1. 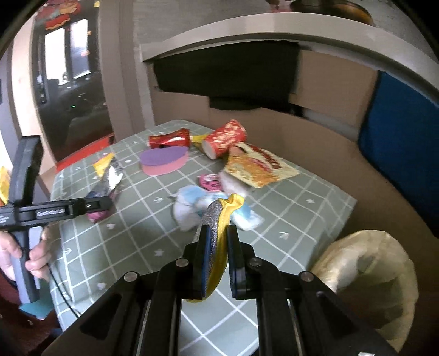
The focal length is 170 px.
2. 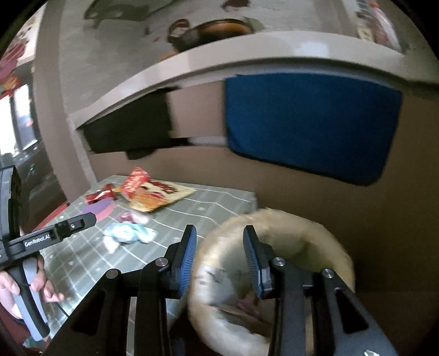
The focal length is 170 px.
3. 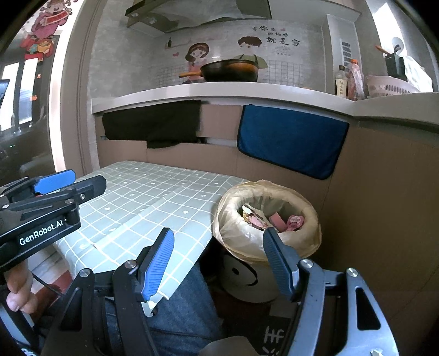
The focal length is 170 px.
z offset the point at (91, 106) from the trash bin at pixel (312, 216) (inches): 15.9
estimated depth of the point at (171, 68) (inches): 42.6
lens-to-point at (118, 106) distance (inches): 28.2
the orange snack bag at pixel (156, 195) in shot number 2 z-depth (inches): 14.8
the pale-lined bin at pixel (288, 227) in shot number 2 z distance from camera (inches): 10.2
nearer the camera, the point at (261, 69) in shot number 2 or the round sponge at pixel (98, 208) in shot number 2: point at (261, 69) in shot number 2
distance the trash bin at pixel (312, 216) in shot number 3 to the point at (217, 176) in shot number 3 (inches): 14.5
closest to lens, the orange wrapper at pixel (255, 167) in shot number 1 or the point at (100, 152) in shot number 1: orange wrapper at pixel (255, 167) in shot number 1
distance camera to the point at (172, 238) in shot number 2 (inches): 12.1
